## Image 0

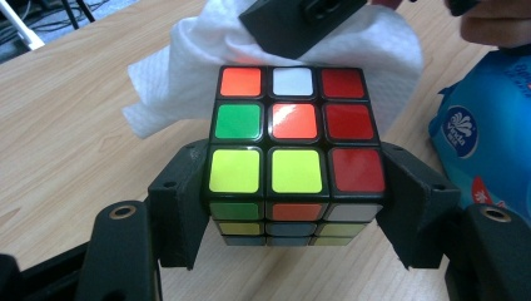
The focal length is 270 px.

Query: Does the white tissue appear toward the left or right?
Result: Right.
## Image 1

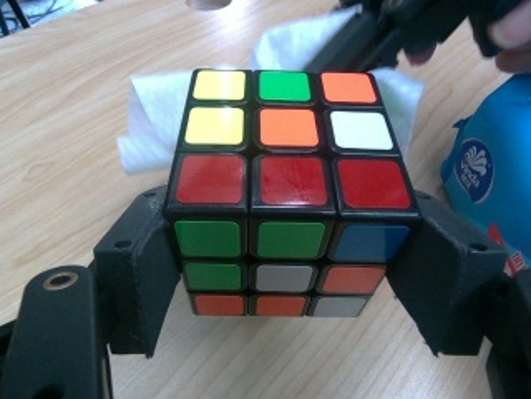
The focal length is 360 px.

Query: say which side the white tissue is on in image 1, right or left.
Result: Left.
